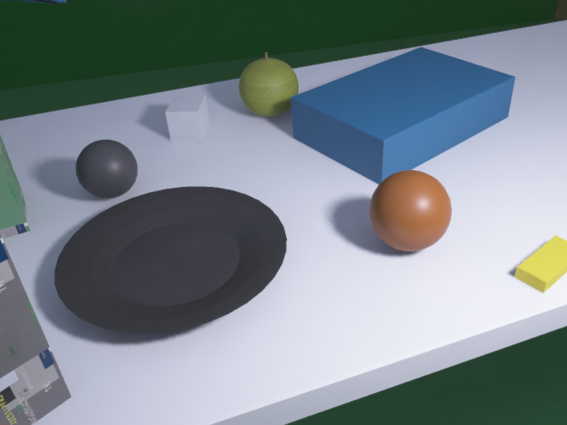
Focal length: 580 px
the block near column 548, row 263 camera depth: 441mm
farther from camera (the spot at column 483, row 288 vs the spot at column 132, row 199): The spot at column 132, row 199
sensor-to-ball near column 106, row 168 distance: 539mm
